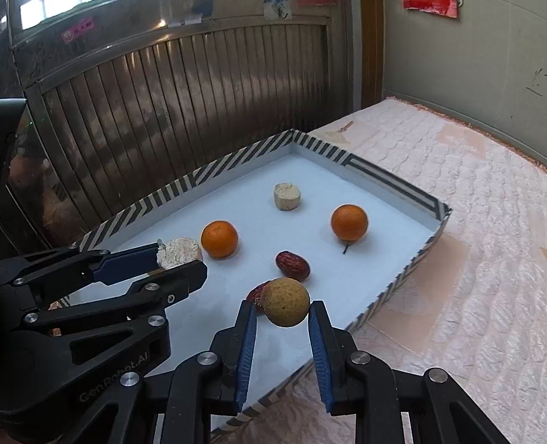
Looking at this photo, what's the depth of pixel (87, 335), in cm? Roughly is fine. 7 centimetres
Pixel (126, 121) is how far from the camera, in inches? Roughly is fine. 13 inches
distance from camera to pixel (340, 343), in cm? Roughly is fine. 8 centimetres
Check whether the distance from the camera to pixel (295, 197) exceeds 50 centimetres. no
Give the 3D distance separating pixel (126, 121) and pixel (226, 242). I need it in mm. 270 millimetres
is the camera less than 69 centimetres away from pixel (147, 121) yes
